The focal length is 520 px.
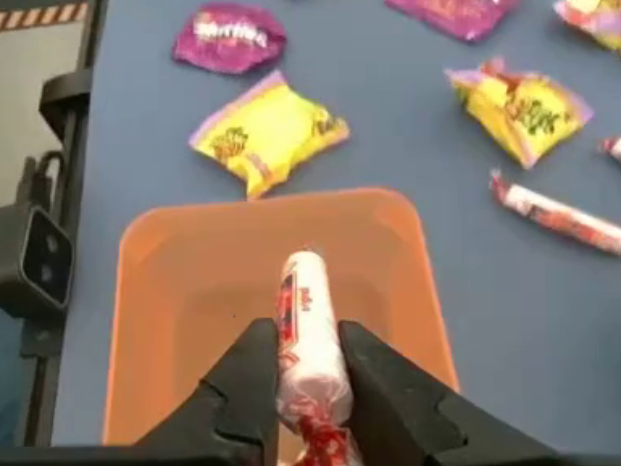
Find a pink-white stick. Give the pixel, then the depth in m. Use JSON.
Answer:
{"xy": [300, 305], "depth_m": 0.107}

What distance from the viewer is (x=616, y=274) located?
10.94 inches

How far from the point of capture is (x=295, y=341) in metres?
0.093

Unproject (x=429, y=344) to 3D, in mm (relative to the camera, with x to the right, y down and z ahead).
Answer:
(46, 43, 206)

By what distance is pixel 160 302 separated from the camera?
0.252m

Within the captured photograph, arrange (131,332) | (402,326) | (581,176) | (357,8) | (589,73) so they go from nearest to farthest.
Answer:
1. (131,332)
2. (402,326)
3. (581,176)
4. (589,73)
5. (357,8)

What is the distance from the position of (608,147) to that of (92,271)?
0.304 metres

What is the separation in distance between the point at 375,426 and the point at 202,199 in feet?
0.806

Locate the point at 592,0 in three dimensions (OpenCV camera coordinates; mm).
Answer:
(190, -157, 372)

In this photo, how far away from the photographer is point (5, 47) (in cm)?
163.2

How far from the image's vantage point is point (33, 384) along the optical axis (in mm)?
251

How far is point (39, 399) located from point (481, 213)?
0.836 ft

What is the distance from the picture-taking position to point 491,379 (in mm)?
251

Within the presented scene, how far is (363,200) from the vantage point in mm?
231

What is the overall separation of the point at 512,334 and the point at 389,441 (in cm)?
21.0

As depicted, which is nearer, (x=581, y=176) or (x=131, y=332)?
(x=131, y=332)

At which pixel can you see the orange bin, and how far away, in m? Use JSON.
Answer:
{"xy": [163, 328], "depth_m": 0.254}

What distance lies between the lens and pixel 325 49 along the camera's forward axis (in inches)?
14.71
